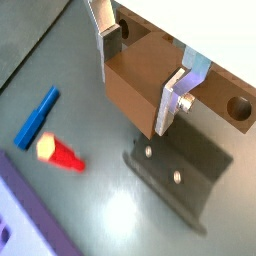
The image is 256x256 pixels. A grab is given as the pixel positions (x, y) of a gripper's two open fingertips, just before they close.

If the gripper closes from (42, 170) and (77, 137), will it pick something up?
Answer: Yes

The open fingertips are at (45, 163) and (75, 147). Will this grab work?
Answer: Yes

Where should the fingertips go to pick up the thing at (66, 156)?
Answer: [[52, 176], [68, 134]]

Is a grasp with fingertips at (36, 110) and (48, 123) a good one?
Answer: Yes

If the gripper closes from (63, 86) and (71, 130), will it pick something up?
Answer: No

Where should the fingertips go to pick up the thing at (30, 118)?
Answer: [[28, 110], [50, 132]]

